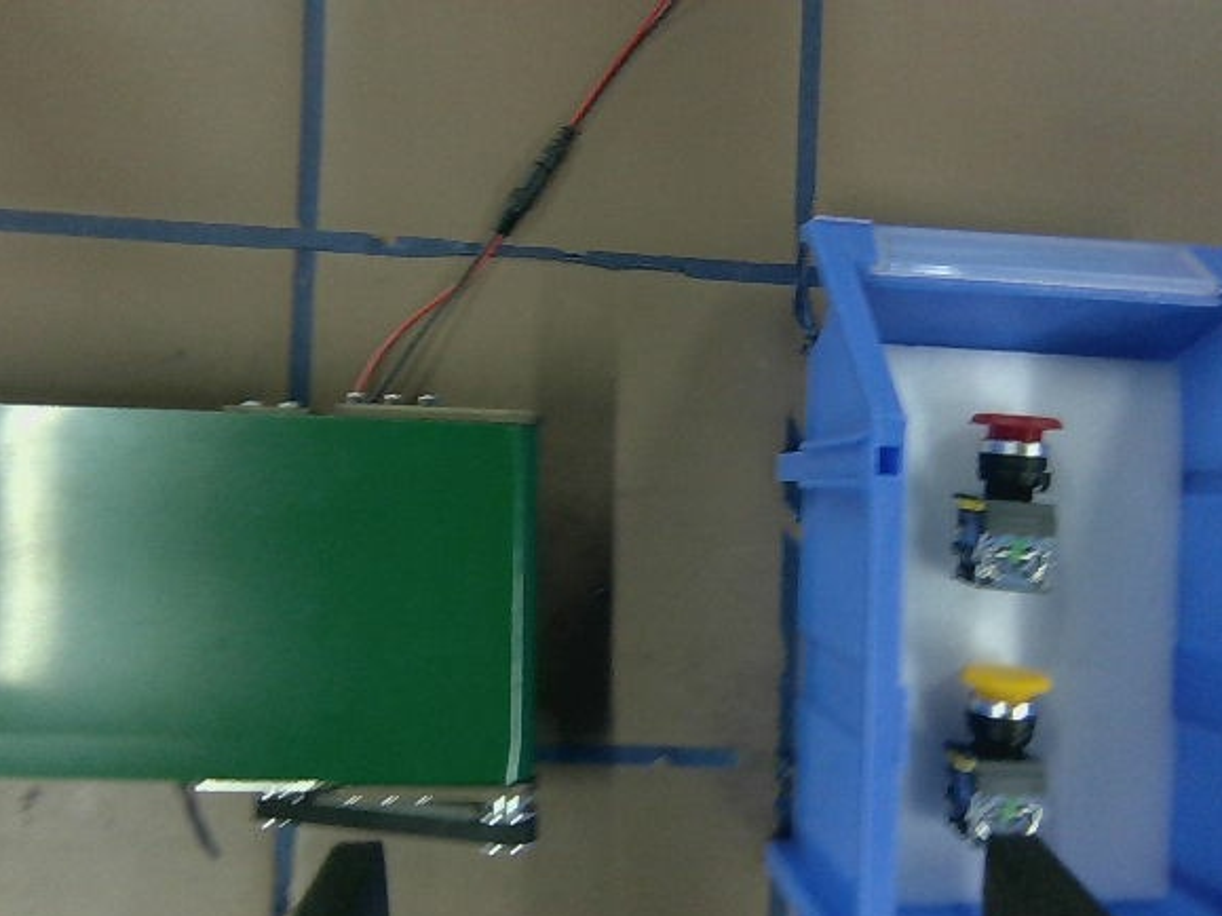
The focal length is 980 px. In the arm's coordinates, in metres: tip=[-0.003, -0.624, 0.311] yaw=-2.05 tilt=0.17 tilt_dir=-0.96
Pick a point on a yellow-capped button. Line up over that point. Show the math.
Yellow-capped button: at (1009, 684)
Going straight down, the gripper lands at: (586, 651)
Error right in the picture ≈ 0.180 m
Error up in the picture ≈ -0.014 m
Picture right, in the arm's axes = (cos(yaw), sin(yaw)) = (cos(-2.05), sin(-2.05)) = (-0.461, -0.887)
Picture up, in the arm's axes = (-sin(yaw), cos(yaw)) = (0.887, -0.461)
Move = error right · picture right + error up · picture up = 0.180 · (-0.461, -0.887) + (-0.014) · (0.887, -0.461) = (-0.095, -0.153) m
New position = tip + move = (-0.003, -0.624) + (-0.095, -0.153) = (-0.098, -0.777) m
Distance to move = √((-0.095)² + (-0.153)²) = 0.180 m
Already lined up (within 0.02 m)? 0.180 ≥ 0.02, so no
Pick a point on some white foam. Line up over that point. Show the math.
White foam: at (1102, 632)
Going straight down, the gripper lands at: (586, 651)
Error right in the picture ≈ 0.241 m
Error up in the picture ≈ 0.004 m
Picture right, in the arm's axes = (cos(yaw), sin(yaw)) = (cos(-2.05), sin(-2.05)) = (-0.461, -0.887)
Picture up, in the arm's axes = (-sin(yaw), cos(yaw)) = (0.887, -0.461)
Move = error right · picture right + error up · picture up = 0.241 · (-0.461, -0.887) + 0.004 · (0.887, -0.461) = (-0.108, -0.216) m
New position = tip + move = (-0.003, -0.624) + (-0.108, -0.216) = (-0.111, -0.840) m
Distance to move = √((-0.108)² + (-0.216)²) = 0.241 m
Already lined up (within 0.02 m)? 0.241 ≥ 0.02, so no
